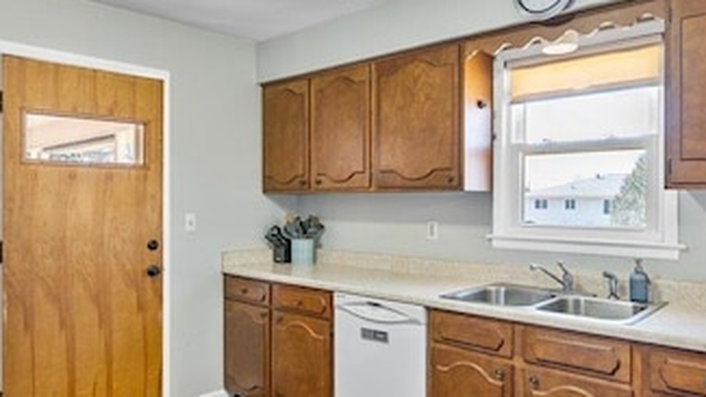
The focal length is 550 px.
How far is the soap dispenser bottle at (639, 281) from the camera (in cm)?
232.8
